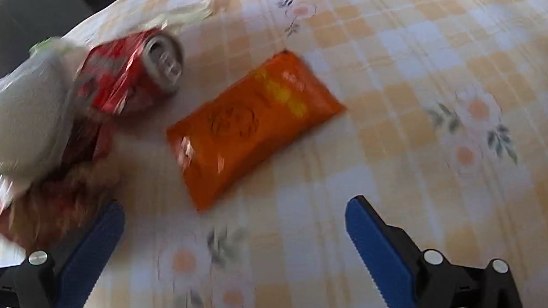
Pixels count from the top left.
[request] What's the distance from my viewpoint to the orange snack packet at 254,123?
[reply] around 18.3cm
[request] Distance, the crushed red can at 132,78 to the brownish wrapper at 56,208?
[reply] around 11.5cm
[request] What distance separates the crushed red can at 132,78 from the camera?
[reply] around 20.8cm
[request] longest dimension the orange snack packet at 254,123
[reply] around 11.7cm
